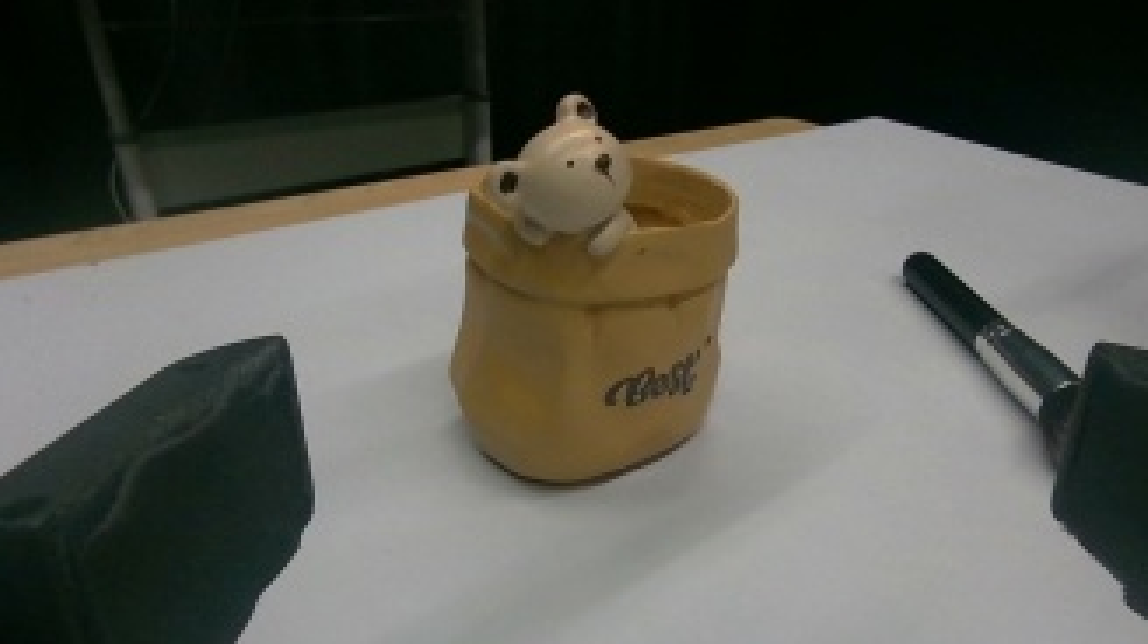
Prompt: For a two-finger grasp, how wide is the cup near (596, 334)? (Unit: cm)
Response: 7.3 cm.

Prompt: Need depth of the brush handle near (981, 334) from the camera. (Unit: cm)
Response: 30.2 cm.

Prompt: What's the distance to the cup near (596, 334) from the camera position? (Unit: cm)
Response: 20.1 cm.

